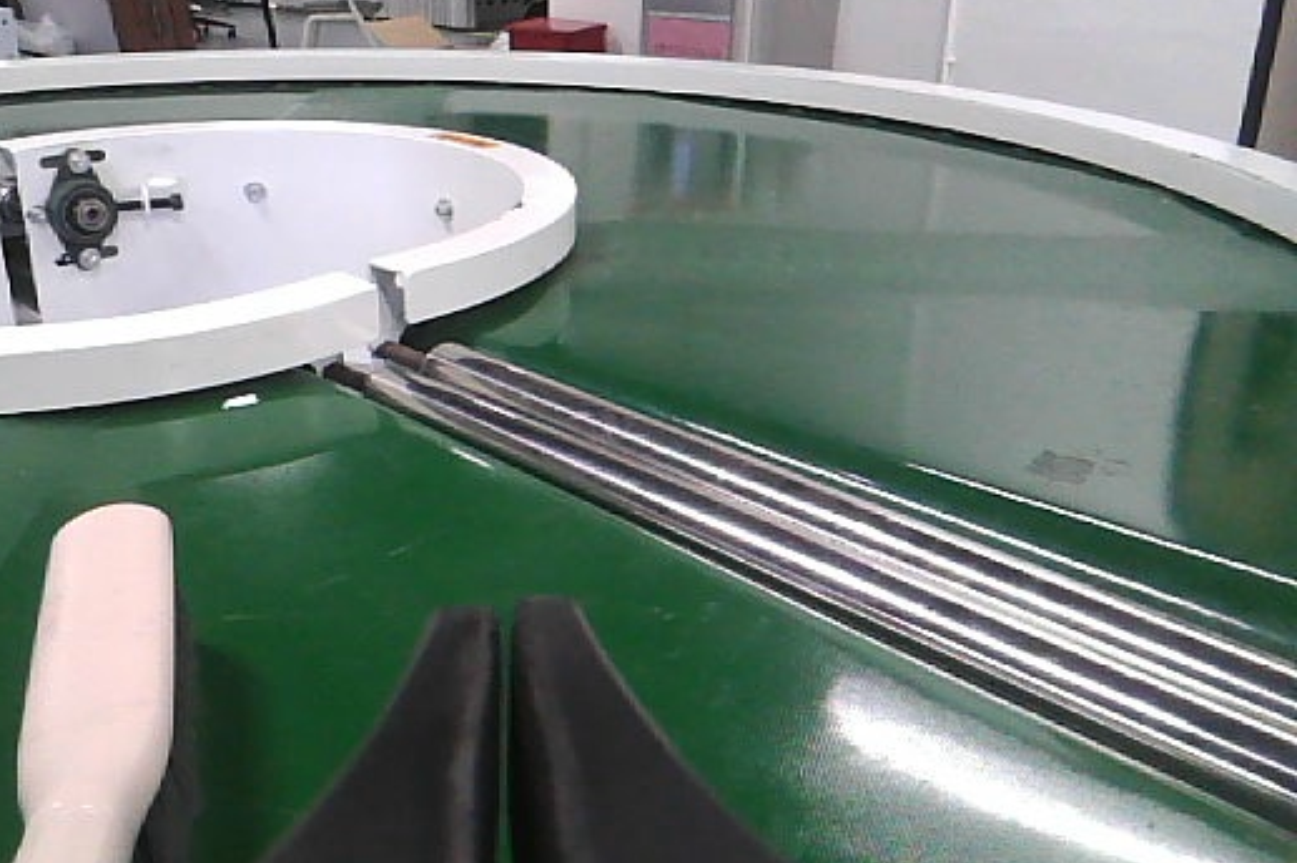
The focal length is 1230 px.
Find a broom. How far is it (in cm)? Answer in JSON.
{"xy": [96, 703], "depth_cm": 31.2}
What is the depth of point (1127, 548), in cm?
48.9
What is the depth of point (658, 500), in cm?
53.4
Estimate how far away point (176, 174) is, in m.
1.131
